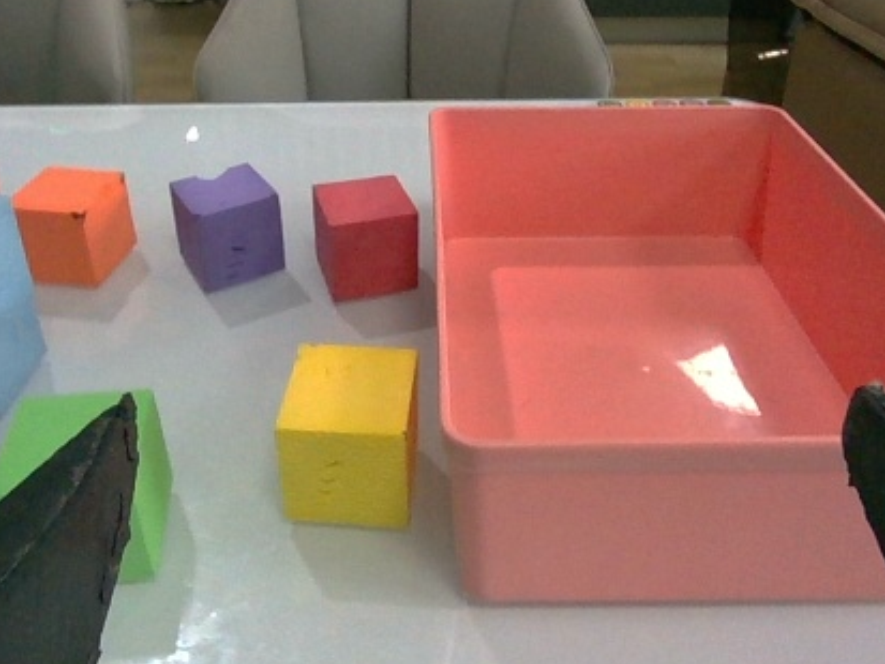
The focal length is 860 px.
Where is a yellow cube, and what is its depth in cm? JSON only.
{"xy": [350, 431], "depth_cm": 38.1}
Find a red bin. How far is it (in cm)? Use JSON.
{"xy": [665, 549], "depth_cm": 34.6}
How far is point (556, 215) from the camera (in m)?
0.63
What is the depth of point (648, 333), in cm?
53.6
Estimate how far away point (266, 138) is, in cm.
80.6
